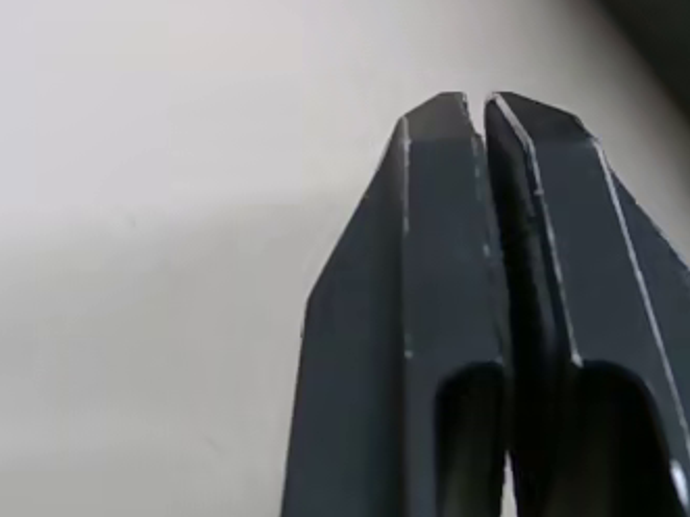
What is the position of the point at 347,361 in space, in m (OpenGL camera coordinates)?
(0.000, -0.007, -0.061)

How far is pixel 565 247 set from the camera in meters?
0.064

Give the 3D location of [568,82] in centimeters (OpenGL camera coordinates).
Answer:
(4.6, 3.6, -16.3)

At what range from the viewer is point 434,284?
0.204ft

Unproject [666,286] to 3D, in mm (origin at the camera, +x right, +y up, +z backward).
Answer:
(25, -2, -63)

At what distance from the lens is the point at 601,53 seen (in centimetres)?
16.9

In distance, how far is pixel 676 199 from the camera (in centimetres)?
14.3

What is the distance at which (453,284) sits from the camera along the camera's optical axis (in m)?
0.062

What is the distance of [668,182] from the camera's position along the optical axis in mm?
146

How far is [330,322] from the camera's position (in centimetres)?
6.3

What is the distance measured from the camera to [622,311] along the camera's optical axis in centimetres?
6.0

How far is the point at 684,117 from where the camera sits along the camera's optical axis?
6.14 inches
